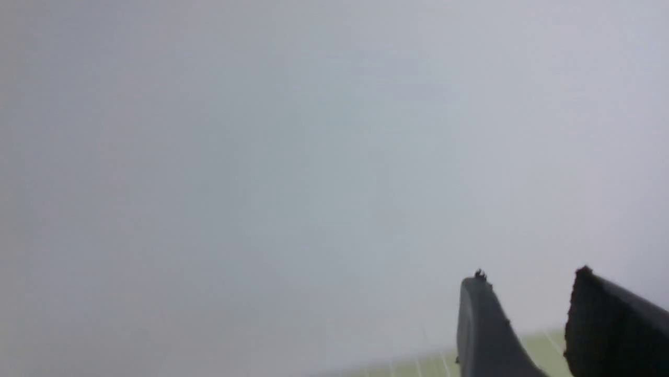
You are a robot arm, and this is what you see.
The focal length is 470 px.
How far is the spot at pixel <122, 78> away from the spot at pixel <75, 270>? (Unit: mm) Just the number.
206
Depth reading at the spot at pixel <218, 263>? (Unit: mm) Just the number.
490
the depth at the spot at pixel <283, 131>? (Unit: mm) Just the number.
450
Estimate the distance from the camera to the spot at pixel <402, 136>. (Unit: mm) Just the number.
456
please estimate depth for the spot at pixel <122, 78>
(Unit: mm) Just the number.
430
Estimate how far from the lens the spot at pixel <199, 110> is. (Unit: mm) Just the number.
441
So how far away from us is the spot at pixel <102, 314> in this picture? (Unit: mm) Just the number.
505
